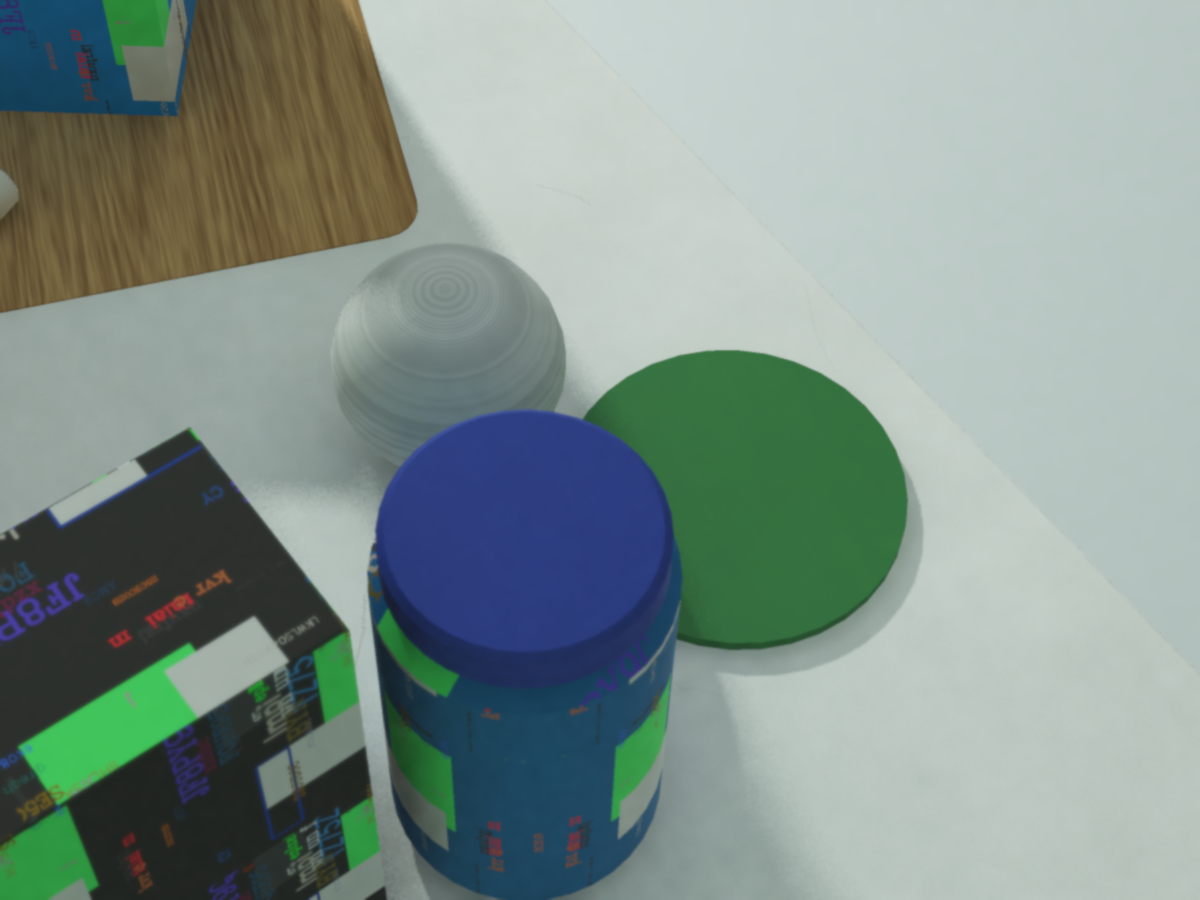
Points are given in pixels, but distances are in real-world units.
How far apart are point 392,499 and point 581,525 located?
0.042 meters

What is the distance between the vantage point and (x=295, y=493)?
0.662 meters

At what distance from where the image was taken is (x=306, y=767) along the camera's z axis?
0.478 m

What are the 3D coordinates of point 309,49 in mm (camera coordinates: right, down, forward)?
(-96, -133, 757)

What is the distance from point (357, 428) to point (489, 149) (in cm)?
13.8

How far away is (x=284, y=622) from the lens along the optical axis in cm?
44.7

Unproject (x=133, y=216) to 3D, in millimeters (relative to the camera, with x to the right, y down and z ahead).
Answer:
(-146, -73, 716)

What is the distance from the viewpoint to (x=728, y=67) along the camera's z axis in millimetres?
1886

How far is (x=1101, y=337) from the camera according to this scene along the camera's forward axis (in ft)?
5.712

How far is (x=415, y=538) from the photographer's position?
1.645 ft

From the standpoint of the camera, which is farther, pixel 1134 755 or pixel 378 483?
pixel 378 483

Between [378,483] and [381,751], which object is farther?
[378,483]

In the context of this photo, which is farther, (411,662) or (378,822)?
(378,822)

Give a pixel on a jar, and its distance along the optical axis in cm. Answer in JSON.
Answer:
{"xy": [525, 650], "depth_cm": 48.7}

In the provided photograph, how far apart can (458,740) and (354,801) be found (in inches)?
1.10

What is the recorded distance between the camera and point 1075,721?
62.7 centimetres

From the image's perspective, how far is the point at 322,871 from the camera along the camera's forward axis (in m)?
0.523

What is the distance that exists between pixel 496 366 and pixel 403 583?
0.442 feet
